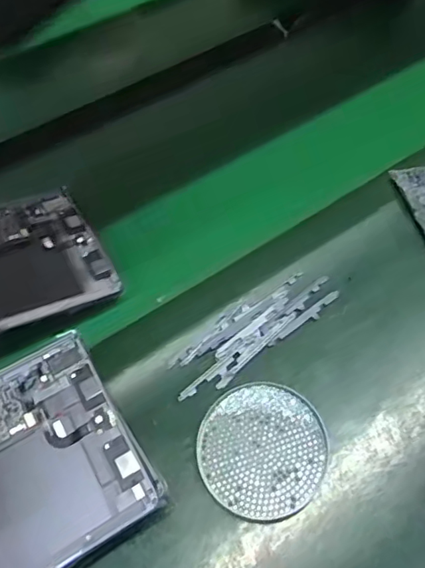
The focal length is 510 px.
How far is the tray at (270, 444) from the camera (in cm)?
46.3
